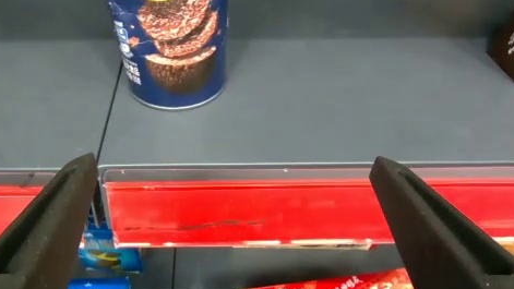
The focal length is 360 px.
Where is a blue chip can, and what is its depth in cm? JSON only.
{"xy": [170, 13], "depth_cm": 19.5}
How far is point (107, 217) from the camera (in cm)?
20.9
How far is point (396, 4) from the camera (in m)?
0.32
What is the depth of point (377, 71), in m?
0.26
